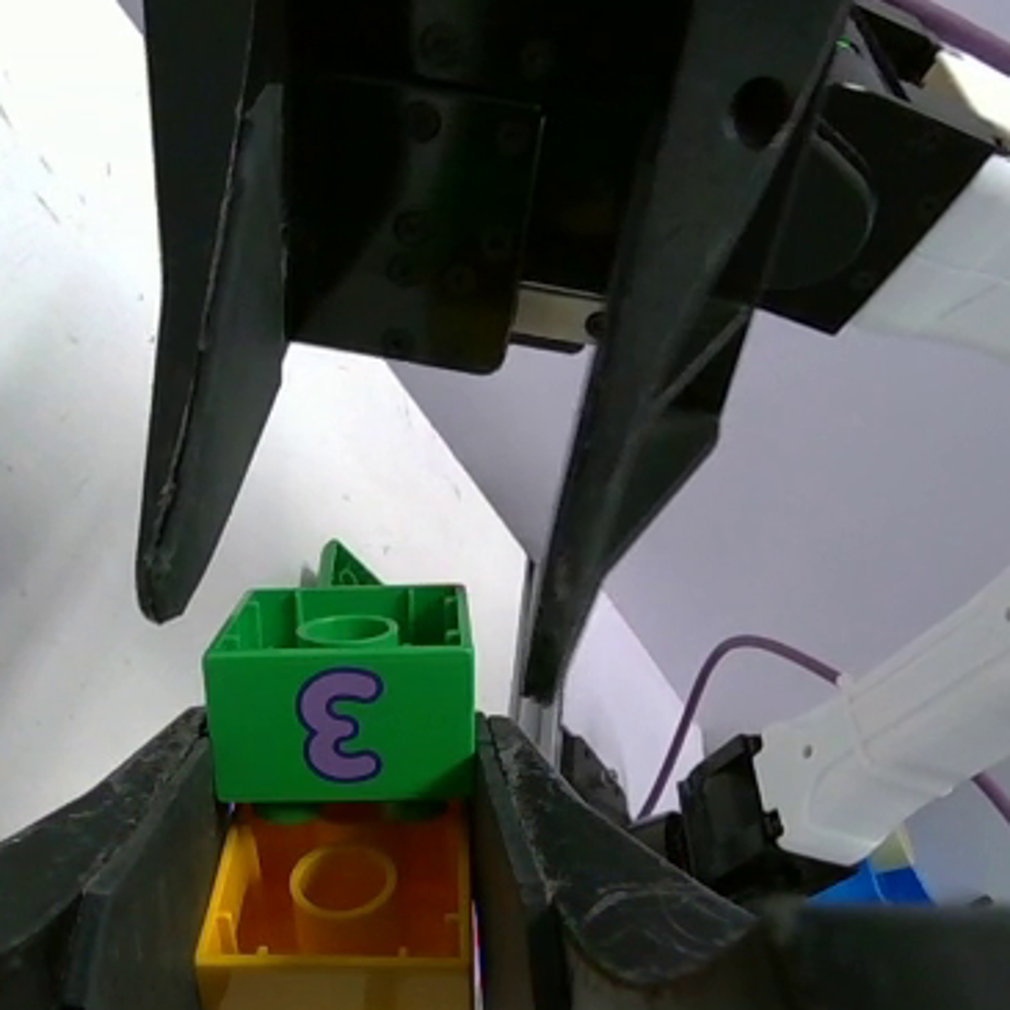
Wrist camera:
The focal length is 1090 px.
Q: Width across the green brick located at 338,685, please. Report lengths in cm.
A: 3.1 cm
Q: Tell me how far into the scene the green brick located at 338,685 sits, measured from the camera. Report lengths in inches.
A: 5.0 in
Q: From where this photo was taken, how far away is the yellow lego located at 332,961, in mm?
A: 119 mm
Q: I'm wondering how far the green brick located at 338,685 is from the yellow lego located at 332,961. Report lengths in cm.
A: 3.1 cm
